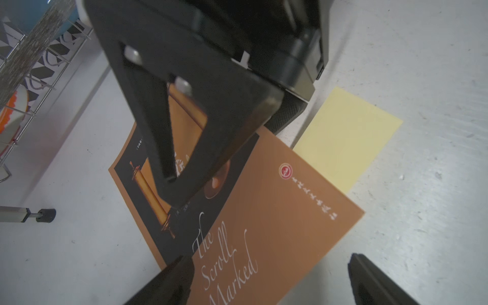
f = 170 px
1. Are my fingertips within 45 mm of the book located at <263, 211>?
Yes
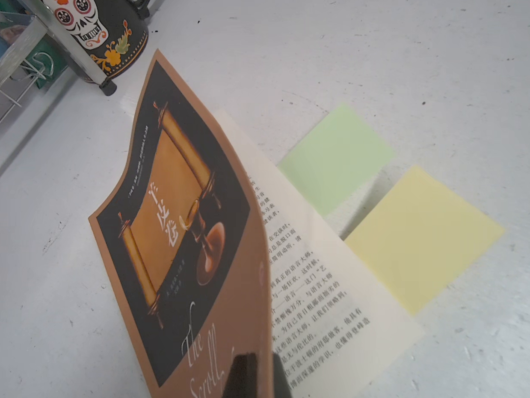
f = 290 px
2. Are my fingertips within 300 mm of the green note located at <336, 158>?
Yes
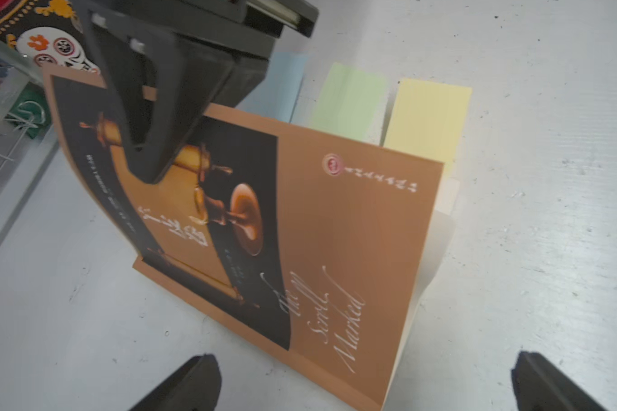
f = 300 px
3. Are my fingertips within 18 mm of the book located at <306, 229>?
No
